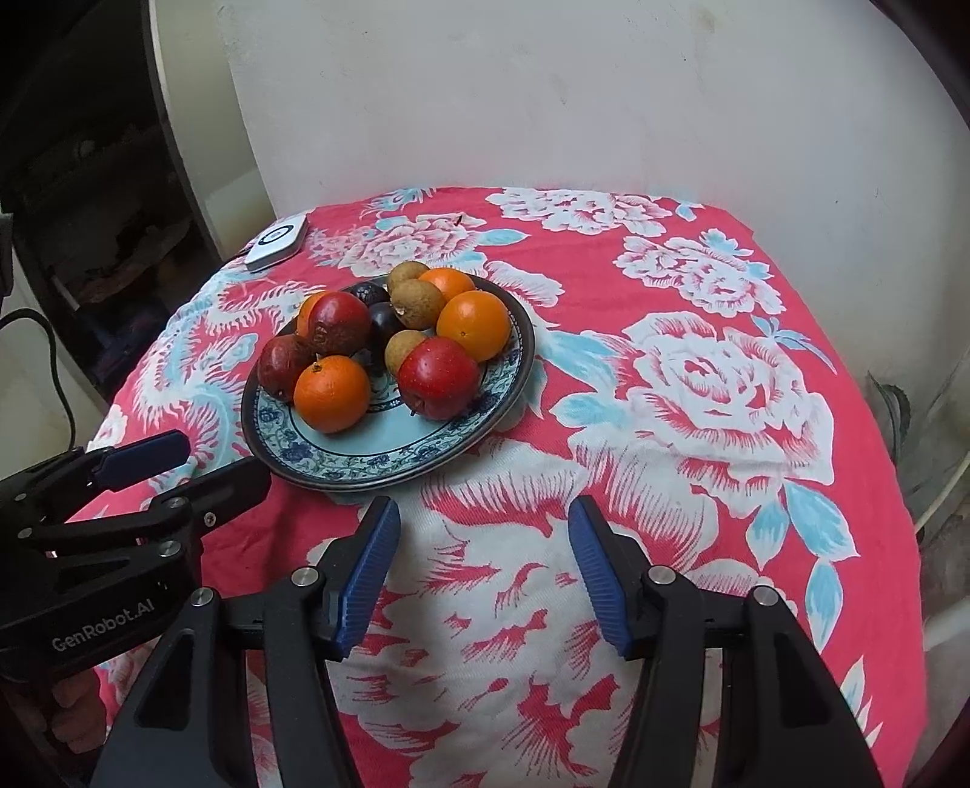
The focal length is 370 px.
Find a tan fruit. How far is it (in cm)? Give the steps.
Location: (402, 343)
Endpoints: (386, 366), (414, 330)
Span in pixels = √((414 − 386)² + (366 − 330)²) = 46 px
Physical span ≈ 2.0 cm
Depth = focal length × physical span ÷ span in pixels = 370 × 2.0 ÷ 46 = 16.1 cm
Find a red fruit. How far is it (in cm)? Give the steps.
Location: (439, 379)
Endpoints: (411, 350), (464, 409)
Span in pixels = √((464 − 411)² + (409 − 350)²) = 79 px
Physical span ≈ 3.0 cm
Depth = focal length × physical span ÷ span in pixels = 370 × 3.0 ÷ 79 = 14.1 cm
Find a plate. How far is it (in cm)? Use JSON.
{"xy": [388, 447], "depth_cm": 14.6}
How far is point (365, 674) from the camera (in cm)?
9.3
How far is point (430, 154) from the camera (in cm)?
32.5
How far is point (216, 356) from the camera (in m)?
0.216
